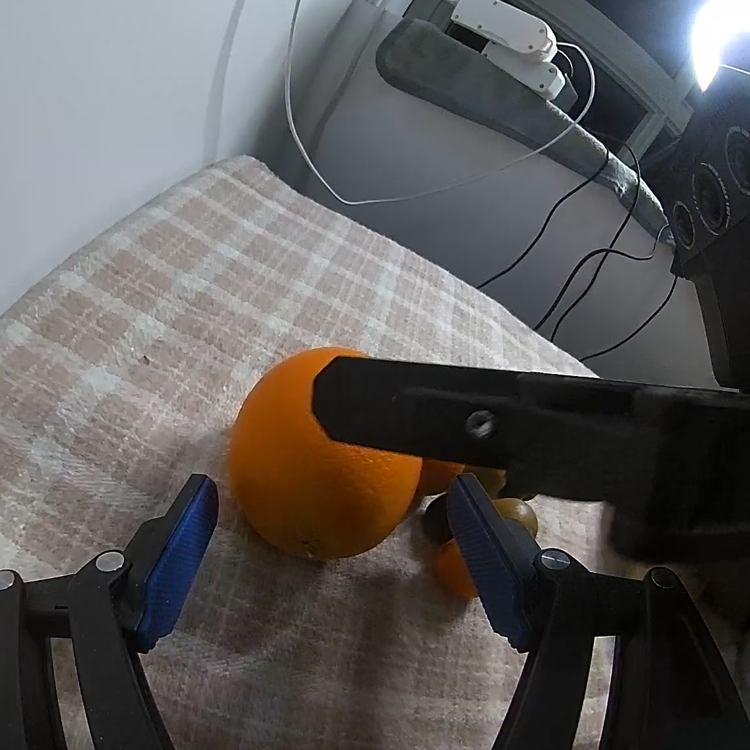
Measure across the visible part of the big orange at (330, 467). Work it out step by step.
Physical size ≈ 5.9 cm
Edges: (257, 382), (389, 534)
Apparent size = √((389 - 257)² + (534 - 382)²) = 201 px
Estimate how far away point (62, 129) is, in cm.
11.2
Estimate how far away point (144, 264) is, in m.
0.187
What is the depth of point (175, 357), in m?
0.162
